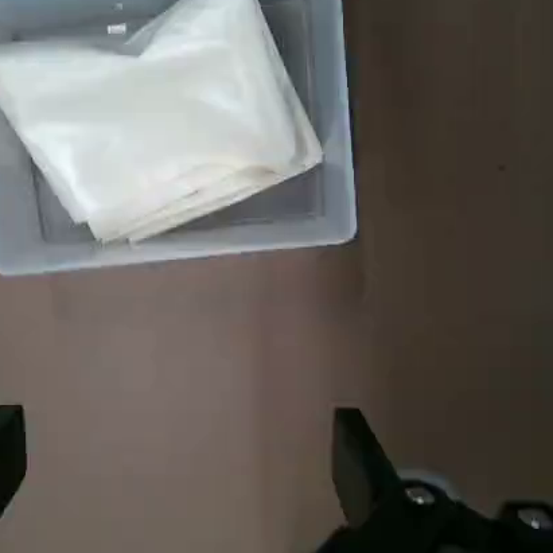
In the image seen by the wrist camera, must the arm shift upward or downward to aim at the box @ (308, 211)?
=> up
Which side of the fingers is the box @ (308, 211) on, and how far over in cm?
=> right 10.2
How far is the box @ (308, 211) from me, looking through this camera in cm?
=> 53.8
